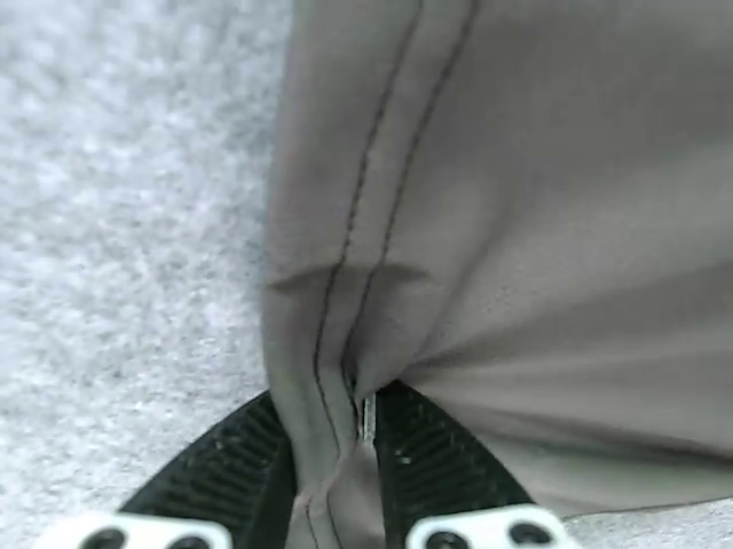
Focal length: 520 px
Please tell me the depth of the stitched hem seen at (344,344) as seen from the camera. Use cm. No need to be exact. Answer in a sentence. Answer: The estimated depth of the stitched hem seen at (344,344) from the camera is 10cm.
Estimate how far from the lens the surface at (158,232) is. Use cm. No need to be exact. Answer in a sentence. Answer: The scene depth at the surface at (158,232) is 8cm.
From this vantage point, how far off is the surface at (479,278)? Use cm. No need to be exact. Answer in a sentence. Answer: In this image, the depth of the surface at (479,278) is roughly 10cm.
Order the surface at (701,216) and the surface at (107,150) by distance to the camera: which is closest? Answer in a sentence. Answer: Of the surface at (701,216) and the surface at (107,150), the lower depth value goes to the surface at (107,150).
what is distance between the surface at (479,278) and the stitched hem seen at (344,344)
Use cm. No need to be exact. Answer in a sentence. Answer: distance from the surface at (479,278) to the stitched hem seen at (344,344) is roughly 3cm
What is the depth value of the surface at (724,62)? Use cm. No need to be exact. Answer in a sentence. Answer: Measured from the camera, the surface at (724,62) is 7cm away.
